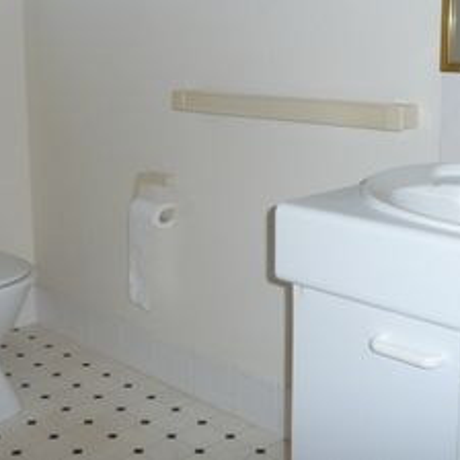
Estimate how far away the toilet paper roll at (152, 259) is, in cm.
216.4
